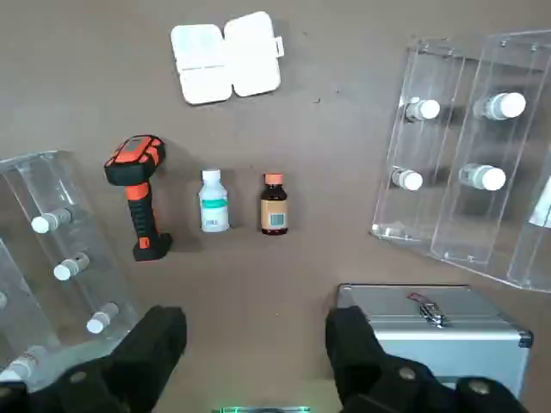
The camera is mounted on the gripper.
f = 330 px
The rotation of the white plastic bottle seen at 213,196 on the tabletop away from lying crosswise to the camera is 88 degrees.
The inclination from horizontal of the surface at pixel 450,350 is 1 degree.
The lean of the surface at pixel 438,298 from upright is 2 degrees.
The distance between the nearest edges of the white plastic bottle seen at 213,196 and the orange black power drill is 5 centimetres.
